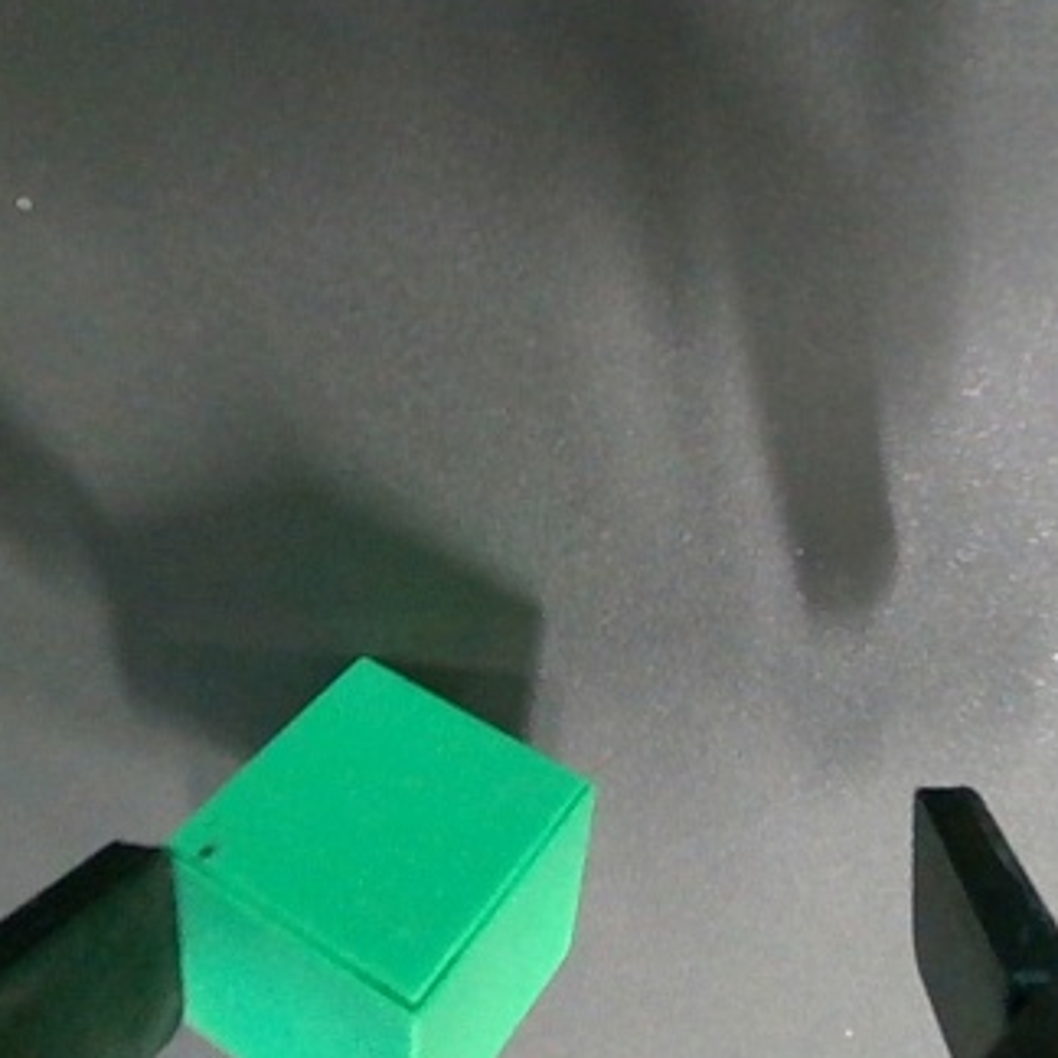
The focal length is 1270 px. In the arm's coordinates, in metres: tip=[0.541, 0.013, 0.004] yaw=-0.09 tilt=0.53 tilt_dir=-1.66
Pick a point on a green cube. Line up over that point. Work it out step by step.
Green cube: at (380, 873)
Where the gripper would land: (547, 874)
Offset right in the picture ≈ -0.016 m
Offset up in the picture ≈ 0.025 m
Picture right, in the arm's axes = (cos(yaw), sin(yaw)) = (cos(-0.09), sin(-0.09)) = (0.996, -0.090)
Picture up, in the arm's axes = (-sin(yaw), cos(yaw)) = (0.090, 0.996)
Move = offset right · picture right + offset up · picture up = -0.016 · (0.996, -0.090) + 0.025 · (0.090, 0.996) = (-0.014, 0.026) m
New position = tip + move = (0.541, 0.013) + (-0.014, 0.026) = (0.527, 0.039) m
Distance to move = √((-0.014)² + 0.026²) = 0.030 m
Already lined up (within 0.02 m)? 0.030 ≥ 0.02, so no
